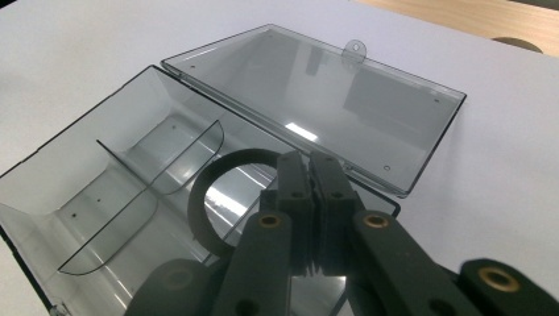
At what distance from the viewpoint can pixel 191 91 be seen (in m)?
0.181

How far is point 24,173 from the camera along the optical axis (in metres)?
0.164

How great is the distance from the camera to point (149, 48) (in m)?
0.281

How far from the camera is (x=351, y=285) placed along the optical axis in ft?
0.239

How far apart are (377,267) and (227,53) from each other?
245mm

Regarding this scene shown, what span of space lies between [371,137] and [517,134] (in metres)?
0.091

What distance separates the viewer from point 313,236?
0.260ft

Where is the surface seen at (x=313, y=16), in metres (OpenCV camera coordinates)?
(0.033, -0.135, 0.273)

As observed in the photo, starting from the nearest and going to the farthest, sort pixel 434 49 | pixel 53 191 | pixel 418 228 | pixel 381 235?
1. pixel 381 235
2. pixel 418 228
3. pixel 53 191
4. pixel 434 49

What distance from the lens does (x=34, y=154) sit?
16.3 centimetres

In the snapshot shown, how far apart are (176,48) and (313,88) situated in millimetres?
146

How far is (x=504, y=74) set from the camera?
0.209 metres

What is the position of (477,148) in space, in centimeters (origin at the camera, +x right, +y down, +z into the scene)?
(12.7, -0.6, 18.1)

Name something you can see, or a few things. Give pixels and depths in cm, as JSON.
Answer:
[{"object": "open box", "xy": [86, 198], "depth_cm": 19.5}]

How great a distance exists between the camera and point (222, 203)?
0.179 m

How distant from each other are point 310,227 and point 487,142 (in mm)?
165

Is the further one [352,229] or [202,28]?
[202,28]

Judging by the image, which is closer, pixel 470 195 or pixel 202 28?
pixel 470 195
